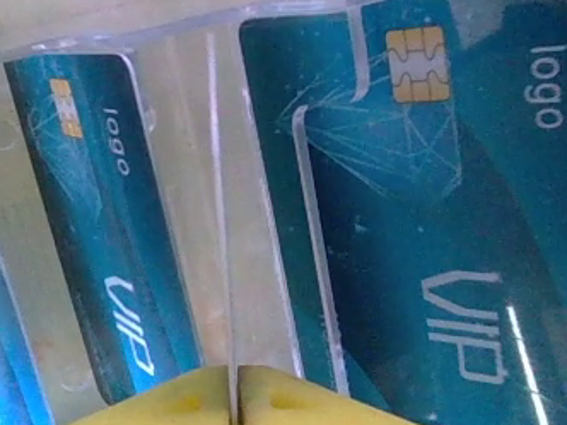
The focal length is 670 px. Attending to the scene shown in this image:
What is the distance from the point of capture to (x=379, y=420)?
0.077 meters

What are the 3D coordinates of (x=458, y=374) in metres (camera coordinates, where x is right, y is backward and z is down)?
(0.028, -0.114, 0.026)

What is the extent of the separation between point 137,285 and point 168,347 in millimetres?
13

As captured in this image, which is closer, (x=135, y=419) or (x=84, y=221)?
(x=135, y=419)

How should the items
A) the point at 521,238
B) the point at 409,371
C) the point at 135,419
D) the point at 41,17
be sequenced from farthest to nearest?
the point at 41,17 → the point at 409,371 → the point at 521,238 → the point at 135,419

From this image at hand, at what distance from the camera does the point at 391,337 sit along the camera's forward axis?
0.383 feet

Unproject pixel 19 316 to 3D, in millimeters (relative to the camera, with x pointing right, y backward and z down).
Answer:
(-53, -132, 21)

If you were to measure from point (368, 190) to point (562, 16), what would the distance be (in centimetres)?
3.8

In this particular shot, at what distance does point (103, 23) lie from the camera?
0.161 m

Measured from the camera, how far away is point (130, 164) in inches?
4.28

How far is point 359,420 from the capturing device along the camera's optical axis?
7.7 centimetres

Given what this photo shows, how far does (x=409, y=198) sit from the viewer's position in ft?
0.333

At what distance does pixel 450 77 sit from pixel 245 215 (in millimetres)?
103

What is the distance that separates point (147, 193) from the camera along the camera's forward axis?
11.0cm

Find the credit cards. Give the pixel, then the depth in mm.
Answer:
(448, 239), 102 mm

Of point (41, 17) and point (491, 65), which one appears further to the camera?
point (41, 17)

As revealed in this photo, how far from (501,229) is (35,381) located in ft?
0.321

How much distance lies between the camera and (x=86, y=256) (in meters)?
0.126
